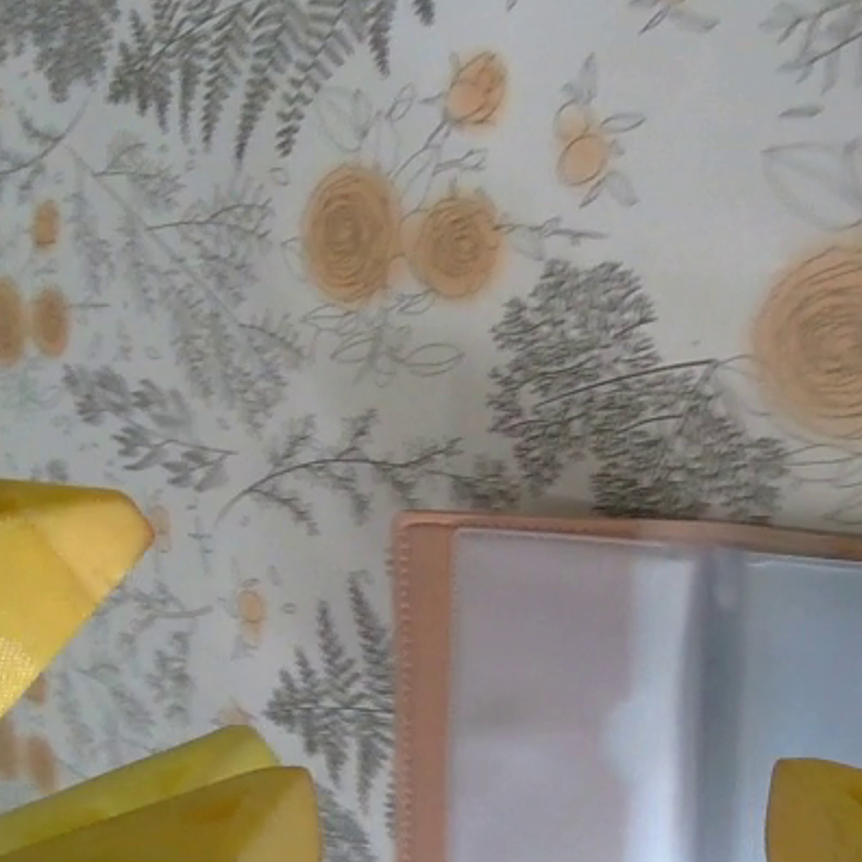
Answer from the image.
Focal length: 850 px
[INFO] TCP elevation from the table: 108 mm.
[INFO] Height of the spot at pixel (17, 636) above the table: 93 mm.
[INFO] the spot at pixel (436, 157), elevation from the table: 0 mm.
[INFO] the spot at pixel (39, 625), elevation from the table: 89 mm.
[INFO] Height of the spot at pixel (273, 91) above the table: 0 mm.
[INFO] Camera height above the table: 182 mm.
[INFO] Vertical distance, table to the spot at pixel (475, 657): 16 mm.
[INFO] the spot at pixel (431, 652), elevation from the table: 19 mm.
